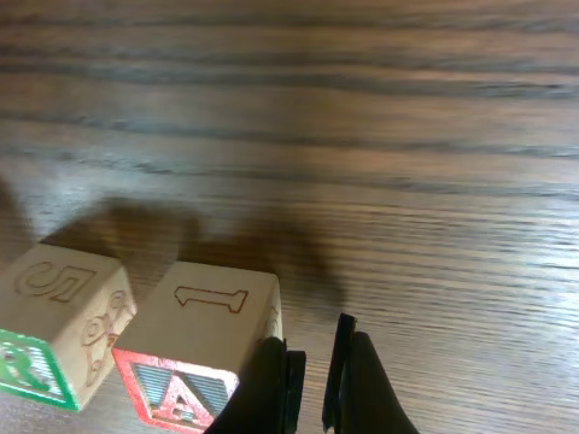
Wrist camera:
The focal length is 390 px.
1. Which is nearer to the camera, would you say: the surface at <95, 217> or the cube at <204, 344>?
That's the cube at <204, 344>.
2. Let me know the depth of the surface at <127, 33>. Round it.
The surface at <127, 33> sits about 8 cm away.
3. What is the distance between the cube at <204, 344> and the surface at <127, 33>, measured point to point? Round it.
They're about 7 cm apart.
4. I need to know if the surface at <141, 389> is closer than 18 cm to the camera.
yep
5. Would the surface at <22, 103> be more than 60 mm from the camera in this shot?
yep
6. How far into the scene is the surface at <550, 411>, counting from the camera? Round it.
Approximately 10 cm.
